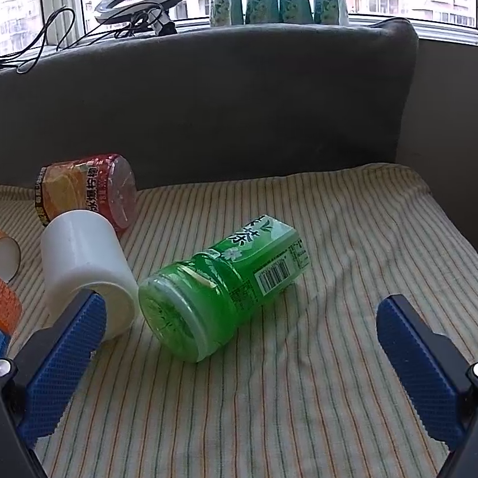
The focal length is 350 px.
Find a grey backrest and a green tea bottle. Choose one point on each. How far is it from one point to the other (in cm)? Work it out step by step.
Grey backrest: pixel (253, 101), depth ≈ 44.4 cm
Green tea bottle: pixel (196, 300), depth ≈ 19.6 cm
Offset in the image plane ≈ 19.0 cm
Depth offset = 44.4 - 19.6 = 24.8 cm
Straight-line distance = √(offset in the image plane² + depth offset²) = √(19.0² + 24.8²) = 31.2 cm
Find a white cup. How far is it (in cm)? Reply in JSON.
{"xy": [81, 251], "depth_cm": 22.8}
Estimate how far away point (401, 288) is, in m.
0.26
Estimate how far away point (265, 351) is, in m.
0.22
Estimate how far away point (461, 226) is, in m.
0.54
